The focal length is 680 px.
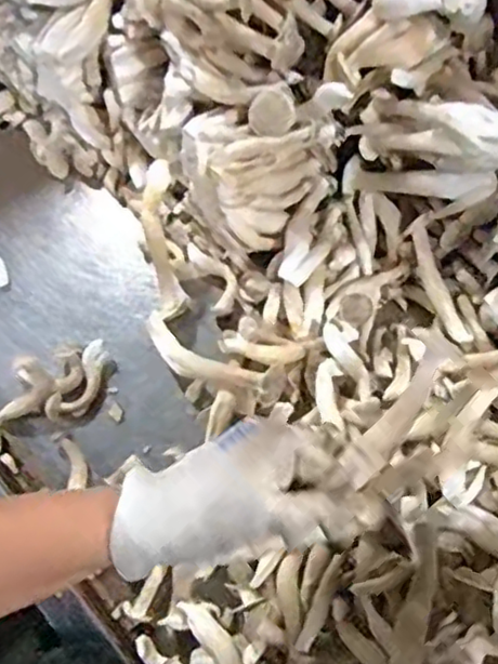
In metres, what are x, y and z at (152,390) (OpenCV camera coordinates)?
(-0.078, 0.054, 0.597)

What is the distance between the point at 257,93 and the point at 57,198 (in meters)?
0.253

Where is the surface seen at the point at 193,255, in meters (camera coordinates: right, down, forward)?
(-0.043, -0.062, 0.612)

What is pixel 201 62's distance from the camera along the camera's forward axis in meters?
0.537

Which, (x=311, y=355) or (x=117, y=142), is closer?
(x=311, y=355)

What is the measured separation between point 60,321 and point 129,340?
0.066 meters

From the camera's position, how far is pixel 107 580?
0.547 metres

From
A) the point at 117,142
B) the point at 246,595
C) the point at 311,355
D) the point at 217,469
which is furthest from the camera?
the point at 117,142

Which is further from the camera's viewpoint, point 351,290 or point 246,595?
point 351,290

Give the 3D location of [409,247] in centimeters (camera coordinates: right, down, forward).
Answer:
(13.4, -6.7, 55.1)

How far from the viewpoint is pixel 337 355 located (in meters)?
0.521

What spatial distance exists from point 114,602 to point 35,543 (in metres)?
0.214

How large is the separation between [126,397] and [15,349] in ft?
0.358

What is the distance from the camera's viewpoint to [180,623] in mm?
504

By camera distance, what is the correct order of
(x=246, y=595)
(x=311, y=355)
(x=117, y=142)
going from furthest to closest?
(x=117, y=142) → (x=311, y=355) → (x=246, y=595)

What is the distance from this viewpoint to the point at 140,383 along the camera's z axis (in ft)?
1.971

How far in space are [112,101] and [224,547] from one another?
43.3 cm

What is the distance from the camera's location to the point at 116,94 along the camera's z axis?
0.621 m

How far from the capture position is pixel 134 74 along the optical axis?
0.610 meters

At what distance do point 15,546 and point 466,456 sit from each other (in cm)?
30.0

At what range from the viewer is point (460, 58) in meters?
0.537

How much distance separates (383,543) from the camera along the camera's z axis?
0.451 m
